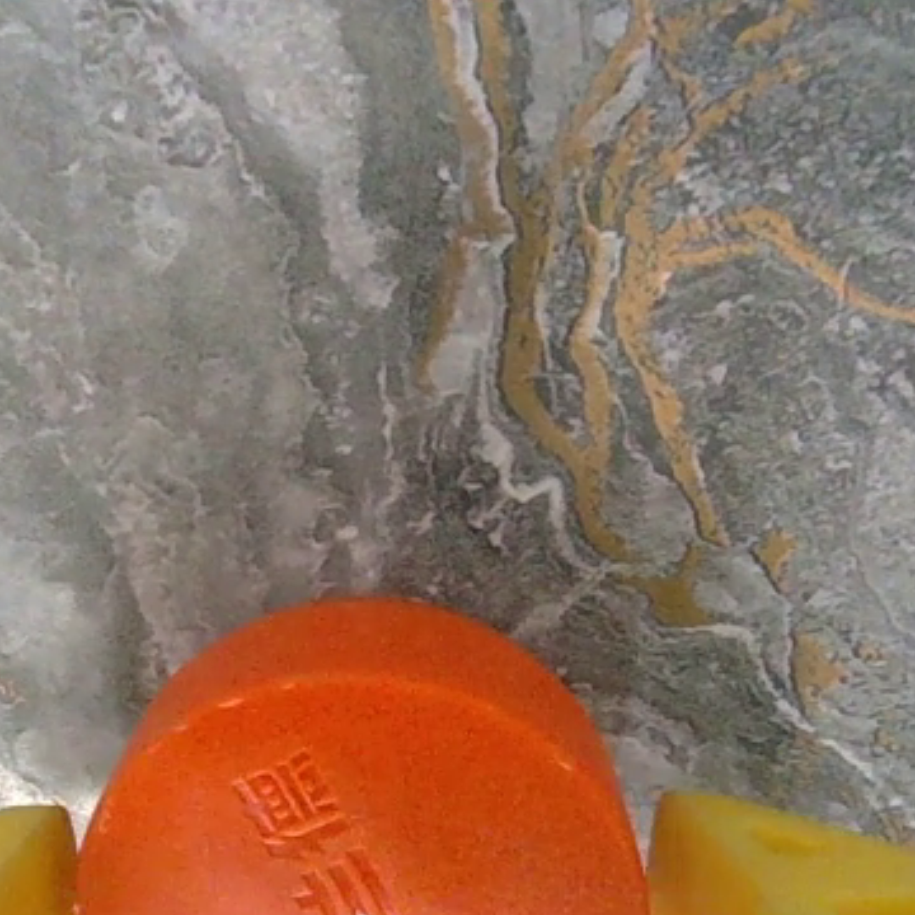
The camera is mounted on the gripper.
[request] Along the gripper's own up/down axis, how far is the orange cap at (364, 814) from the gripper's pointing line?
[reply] up by 11 millimetres
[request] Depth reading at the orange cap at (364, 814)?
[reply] about 82 millimetres
